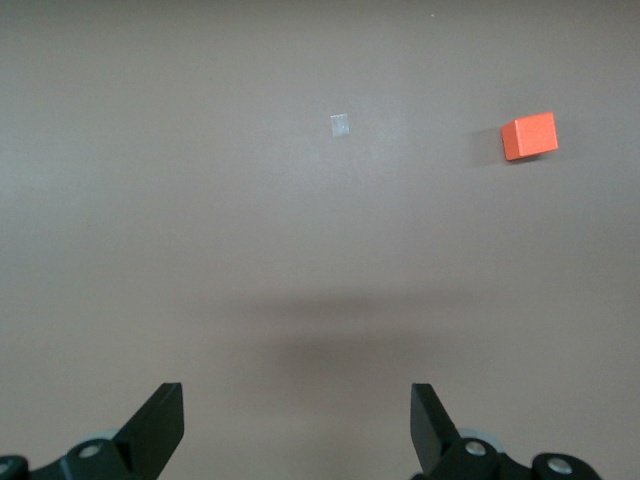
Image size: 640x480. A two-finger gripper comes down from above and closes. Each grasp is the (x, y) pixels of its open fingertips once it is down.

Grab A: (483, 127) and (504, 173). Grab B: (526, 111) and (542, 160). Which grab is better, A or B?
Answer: B

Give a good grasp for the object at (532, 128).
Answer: [[522, 113], [536, 162]]

